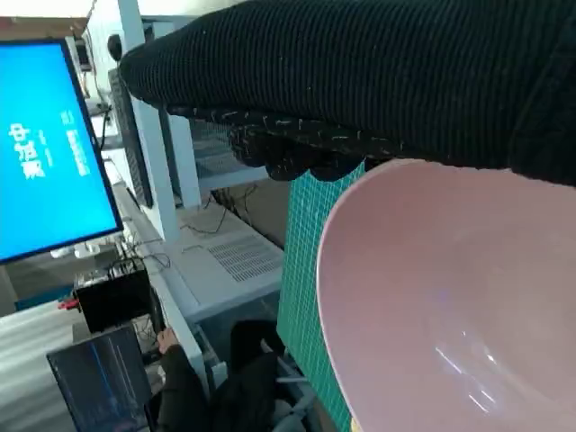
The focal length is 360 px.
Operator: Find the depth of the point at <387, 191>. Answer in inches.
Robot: 6.0
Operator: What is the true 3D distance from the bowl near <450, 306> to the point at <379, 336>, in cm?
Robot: 4.1
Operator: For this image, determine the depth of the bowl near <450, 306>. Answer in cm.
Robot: 19.2
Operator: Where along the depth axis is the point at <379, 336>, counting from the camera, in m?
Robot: 0.198
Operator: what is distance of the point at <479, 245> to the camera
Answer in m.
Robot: 0.168
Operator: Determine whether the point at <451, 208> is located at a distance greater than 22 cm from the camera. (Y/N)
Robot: N
